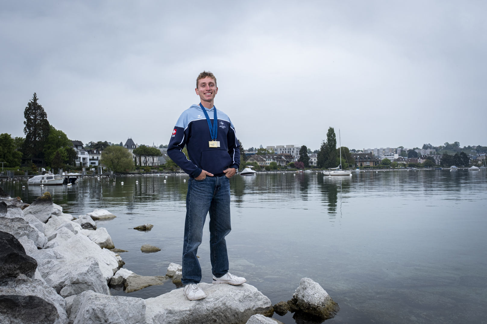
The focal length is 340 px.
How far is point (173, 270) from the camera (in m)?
6.48
